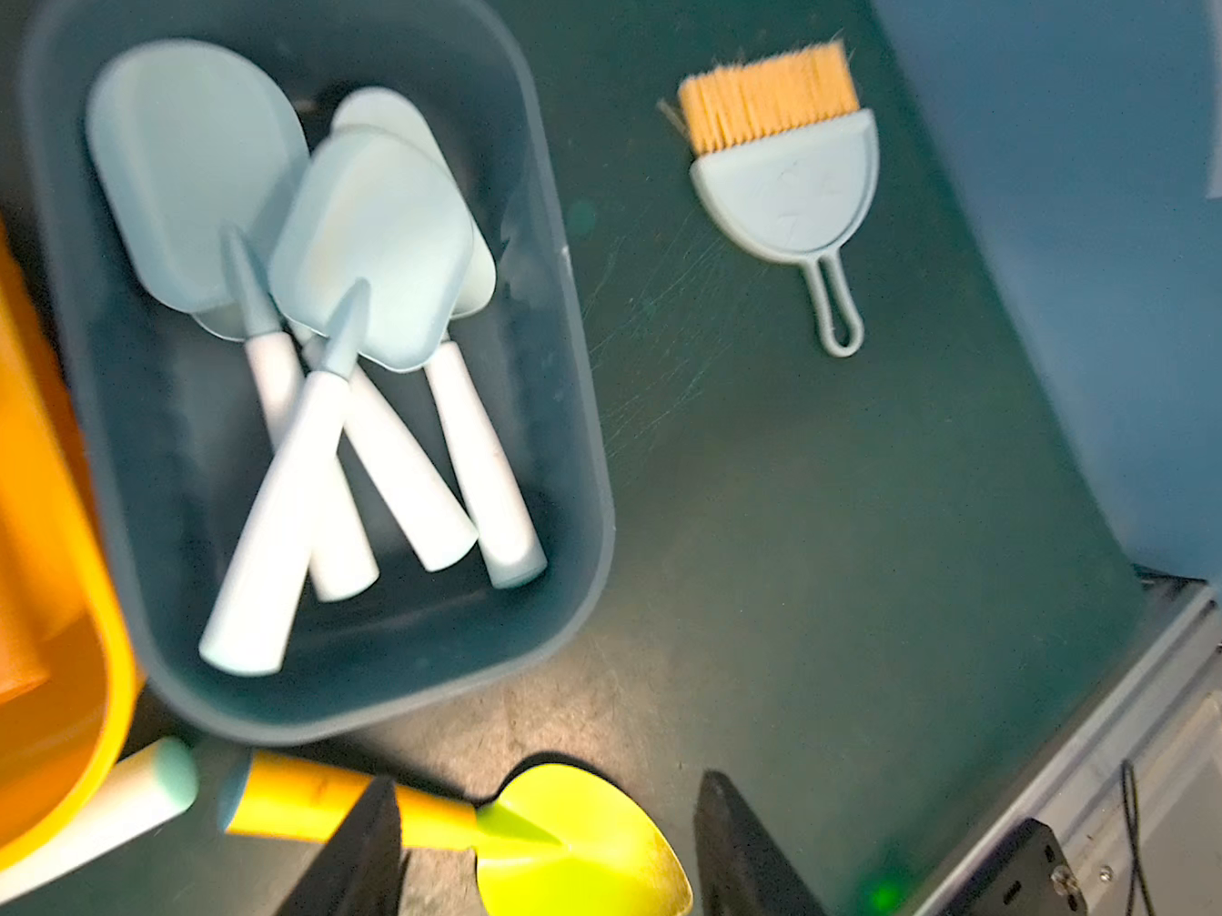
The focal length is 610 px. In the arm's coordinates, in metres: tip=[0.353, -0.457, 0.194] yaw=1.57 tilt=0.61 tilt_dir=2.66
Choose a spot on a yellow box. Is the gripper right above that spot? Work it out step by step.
Yellow box: pixel (105, 622)
Going straight down, the gripper lands at: (422, 576)
Offset right in the picture ≈ -0.096 m
Offset up in the picture ≈ 0.002 m
Picture right, in the arm's axes = (cos(yaw), sin(yaw)) = (cos(1.57), sin(1.57)) = (0.001, 1.000)
Picture up, in the arm's axes = (-sin(yaw), cos(yaw)) = (-1.000, 0.001)
Move = offset right · picture right + offset up · picture up = -0.096 · (0.001, 1.000) + 0.002 · (-1.000, 0.001) = (-0.002, -0.096) m
New position = tip + move = (0.353, -0.457) + (-0.002, -0.096) = (0.351, -0.553) m
Distance to move = √((-0.002)² + (-0.096)²) = 0.096 m
Lined up (within 0.02 m)? 0.096 ≥ 0.02, so no
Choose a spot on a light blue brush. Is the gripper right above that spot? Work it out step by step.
Light blue brush: pixel (786, 196)
Going straight down, the gripper lands at: (422, 576)
Offset right in the picture ≈ 0.189 m
Offset up in the picture ≈ 0.178 m
Picture right, in the arm's axes = (cos(yaw), sin(yaw)) = (cos(1.57), sin(1.57)) = (0.001, 1.000)
Picture up, in the arm's axes = (-sin(yaw), cos(yaw)) = (-1.000, 0.001)
Move = offset right · picture right + offset up · picture up = 0.189 · (0.001, 1.000) + 0.178 · (-1.000, 0.001) = (-0.178, 0.189) m
New position = tip + move = (0.353, -0.457) + (-0.178, 0.189) = (0.175, -0.268) m
Distance to move = √((-0.178)² + 0.189²) = 0.260 m
Lined up (within 0.02 m)? 0.260 ≥ 0.02, so no
